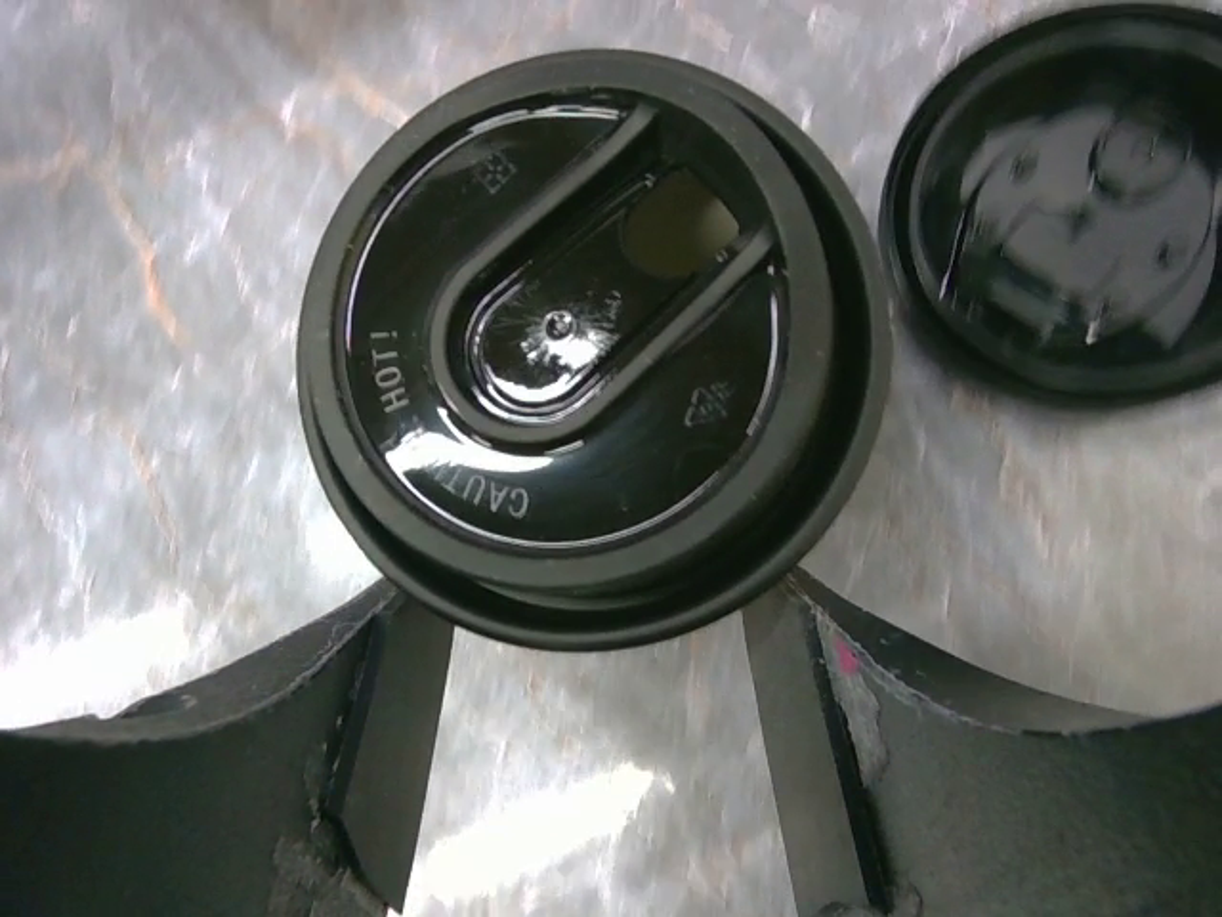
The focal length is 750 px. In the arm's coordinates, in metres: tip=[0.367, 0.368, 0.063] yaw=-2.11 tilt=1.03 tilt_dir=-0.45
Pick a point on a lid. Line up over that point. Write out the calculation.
Lid: at (573, 325)
Spot straight below the gripper: (598, 564)
Offset right in the picture ≈ 0.005 m, after correcting for the viewing angle (in raw pixels, the point is left of the landing spot)
Offset up in the picture ≈ 0.032 m
Picture right, in the arm's axes = (cos(yaw), sin(yaw)) = (cos(-2.11), sin(-2.11)) = (-0.513, -0.858)
Picture up, in the arm's axes = (-sin(yaw), cos(yaw)) = (0.858, -0.513)
Move = offset right × picture right + offset up × picture up = 0.005 × (-0.513, -0.858) + 0.032 × (0.858, -0.513) = (0.025, -0.021) m
New position = tip + move = (0.367, 0.368) + (0.025, -0.021) = (0.392, 0.347) m
Distance to move = √(0.025² + (-0.021)²) = 0.033 m
Lined up to begin with (within 0.02 m)? 0.033 ≥ 0.02, so no
